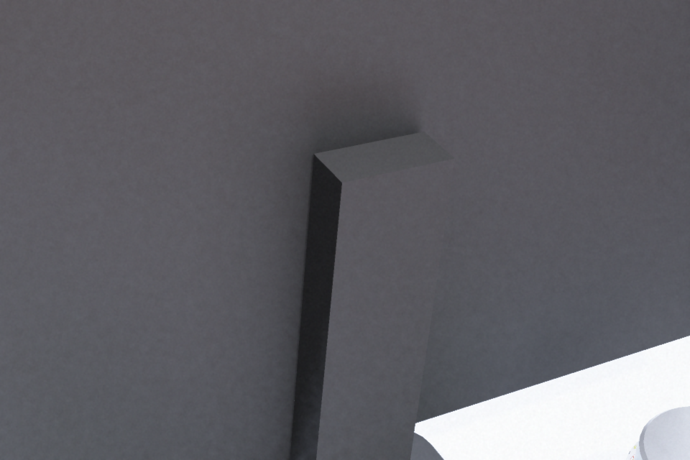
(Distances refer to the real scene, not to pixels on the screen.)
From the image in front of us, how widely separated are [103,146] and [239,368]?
0.471 ft

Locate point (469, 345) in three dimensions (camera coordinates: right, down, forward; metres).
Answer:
(0.064, 0.059, 0.656)

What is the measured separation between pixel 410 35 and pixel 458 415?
363 mm

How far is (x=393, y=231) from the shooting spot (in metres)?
0.55

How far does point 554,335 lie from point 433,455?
13.7 cm

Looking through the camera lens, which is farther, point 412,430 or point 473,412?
point 473,412

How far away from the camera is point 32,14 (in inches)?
17.43

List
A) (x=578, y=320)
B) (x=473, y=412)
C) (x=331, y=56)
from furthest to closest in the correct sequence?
(x=473, y=412) → (x=578, y=320) → (x=331, y=56)

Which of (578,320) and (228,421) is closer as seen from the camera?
(228,421)

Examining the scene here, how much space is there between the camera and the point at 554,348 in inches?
27.31

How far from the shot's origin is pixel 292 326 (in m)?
0.59

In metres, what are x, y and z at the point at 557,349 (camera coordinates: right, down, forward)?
(0.116, 0.065, 0.695)

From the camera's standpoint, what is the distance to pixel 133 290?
529 mm

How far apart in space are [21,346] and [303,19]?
17.4cm

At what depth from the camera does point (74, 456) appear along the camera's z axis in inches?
22.10

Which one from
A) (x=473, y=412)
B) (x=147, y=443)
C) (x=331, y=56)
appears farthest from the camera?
(x=473, y=412)

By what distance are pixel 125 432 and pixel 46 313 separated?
3.27 inches

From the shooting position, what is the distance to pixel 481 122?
57.6cm

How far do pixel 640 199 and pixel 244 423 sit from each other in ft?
0.77

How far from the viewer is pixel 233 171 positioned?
522mm

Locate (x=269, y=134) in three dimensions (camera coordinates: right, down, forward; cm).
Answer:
(-3.1, -3.9, 52.1)

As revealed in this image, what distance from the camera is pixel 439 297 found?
24.61 inches
